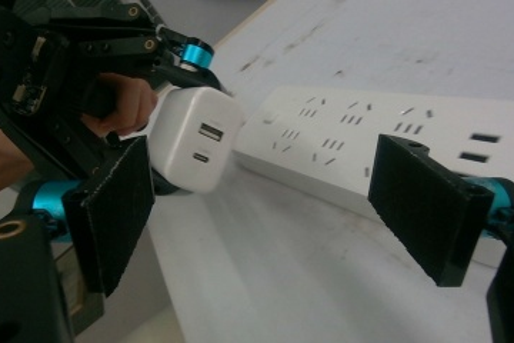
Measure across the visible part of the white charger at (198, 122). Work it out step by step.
True span ≈ 4.6 cm
Endpoints: (173, 183), (212, 89)
Span in the image = √((212 - 173)² + (183 - 89)²) = 102 px
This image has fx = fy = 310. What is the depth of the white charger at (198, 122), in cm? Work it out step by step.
Depth = focal length × true span / span in the image = 310 × 4.6 / 102 = 14.0 cm
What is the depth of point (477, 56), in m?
0.244
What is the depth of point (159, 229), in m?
0.319
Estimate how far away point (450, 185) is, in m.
0.073
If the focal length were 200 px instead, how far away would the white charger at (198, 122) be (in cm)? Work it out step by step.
Depth = focal length × true span / span in the image = 200 × 4.6 / 102 = 9.0 cm
